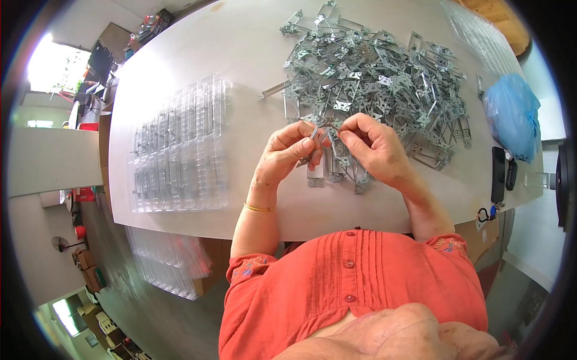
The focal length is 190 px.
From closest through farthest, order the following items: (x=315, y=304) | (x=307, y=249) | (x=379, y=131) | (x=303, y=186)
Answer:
(x=315, y=304) → (x=379, y=131) → (x=307, y=249) → (x=303, y=186)

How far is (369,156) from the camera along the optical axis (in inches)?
9.35

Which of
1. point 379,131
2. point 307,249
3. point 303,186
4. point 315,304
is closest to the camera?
point 315,304

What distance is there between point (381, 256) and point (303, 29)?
1.815 ft

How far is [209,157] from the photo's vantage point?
41.1 cm

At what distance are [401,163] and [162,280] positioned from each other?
988mm

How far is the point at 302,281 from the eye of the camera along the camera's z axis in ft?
0.768

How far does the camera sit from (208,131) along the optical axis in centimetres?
40.7

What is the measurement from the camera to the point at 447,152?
0.295 metres

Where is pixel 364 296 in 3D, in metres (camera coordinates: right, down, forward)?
(0.099, 0.146, 0.195)

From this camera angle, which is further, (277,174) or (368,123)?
(277,174)

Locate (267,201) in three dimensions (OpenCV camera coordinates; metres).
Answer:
(-0.043, 0.032, 0.352)

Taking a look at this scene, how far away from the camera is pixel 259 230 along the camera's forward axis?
0.368 m

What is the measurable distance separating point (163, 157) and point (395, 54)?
0.685m

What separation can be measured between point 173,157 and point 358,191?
0.471 metres

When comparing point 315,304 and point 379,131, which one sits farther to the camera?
point 379,131

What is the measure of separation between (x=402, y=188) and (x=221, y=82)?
45.7 centimetres

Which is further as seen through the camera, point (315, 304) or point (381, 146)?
point (381, 146)

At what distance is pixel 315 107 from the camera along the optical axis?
34.8 centimetres

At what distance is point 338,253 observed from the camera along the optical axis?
26.3cm

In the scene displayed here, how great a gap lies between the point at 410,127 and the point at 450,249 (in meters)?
0.255

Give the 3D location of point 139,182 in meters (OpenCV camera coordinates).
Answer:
(-0.506, -0.007, 0.469)

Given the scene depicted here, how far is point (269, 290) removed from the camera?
0.253 m
